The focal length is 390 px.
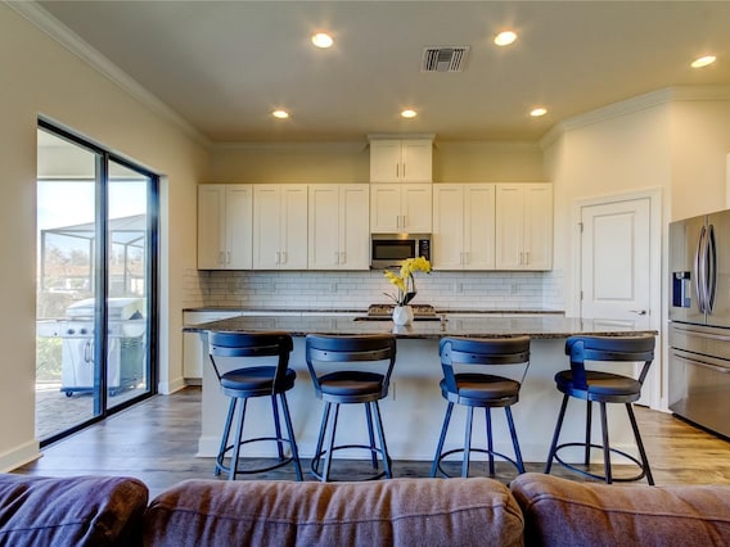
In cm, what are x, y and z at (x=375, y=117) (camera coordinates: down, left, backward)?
(-173, -13, -435)

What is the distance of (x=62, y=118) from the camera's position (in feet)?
9.64

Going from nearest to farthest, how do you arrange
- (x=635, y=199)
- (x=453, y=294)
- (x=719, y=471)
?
(x=719, y=471), (x=635, y=199), (x=453, y=294)

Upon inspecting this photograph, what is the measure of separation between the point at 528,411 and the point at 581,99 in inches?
122

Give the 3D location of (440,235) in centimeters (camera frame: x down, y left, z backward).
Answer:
(-47, -94, -486)

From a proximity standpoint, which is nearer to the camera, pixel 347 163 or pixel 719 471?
pixel 719 471

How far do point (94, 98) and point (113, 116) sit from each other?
24 centimetres

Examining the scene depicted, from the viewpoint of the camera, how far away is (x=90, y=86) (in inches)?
127

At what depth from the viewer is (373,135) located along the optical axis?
484 cm

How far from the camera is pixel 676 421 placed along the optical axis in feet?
11.0

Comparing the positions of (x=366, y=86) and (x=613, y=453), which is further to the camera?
(x=366, y=86)

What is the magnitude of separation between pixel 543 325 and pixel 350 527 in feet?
7.65

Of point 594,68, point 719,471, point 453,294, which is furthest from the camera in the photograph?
point 453,294

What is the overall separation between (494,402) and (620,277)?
2760 millimetres

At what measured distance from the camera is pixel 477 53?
3042mm

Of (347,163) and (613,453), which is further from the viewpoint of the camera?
(347,163)

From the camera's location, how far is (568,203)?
14.5 ft

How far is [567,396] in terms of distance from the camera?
2.35 m

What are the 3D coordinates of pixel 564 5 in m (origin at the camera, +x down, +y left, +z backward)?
(-1.73, -1.30, -2.50)

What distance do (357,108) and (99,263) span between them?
285 cm

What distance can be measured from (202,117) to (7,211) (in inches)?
94.5

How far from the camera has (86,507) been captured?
0.71m

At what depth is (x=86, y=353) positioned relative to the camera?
3464 millimetres
